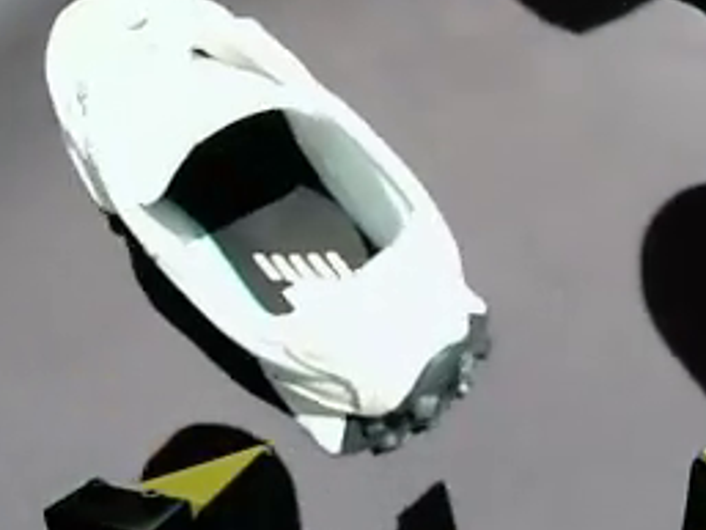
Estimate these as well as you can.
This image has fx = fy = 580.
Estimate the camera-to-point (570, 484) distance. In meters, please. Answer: 0.229
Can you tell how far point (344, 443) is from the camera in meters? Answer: 0.233
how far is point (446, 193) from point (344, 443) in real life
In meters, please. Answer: 0.132
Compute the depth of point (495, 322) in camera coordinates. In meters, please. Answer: 0.260
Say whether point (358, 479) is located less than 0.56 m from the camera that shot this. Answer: Yes
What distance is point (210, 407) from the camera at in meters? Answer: 0.256
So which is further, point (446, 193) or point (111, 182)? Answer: point (446, 193)
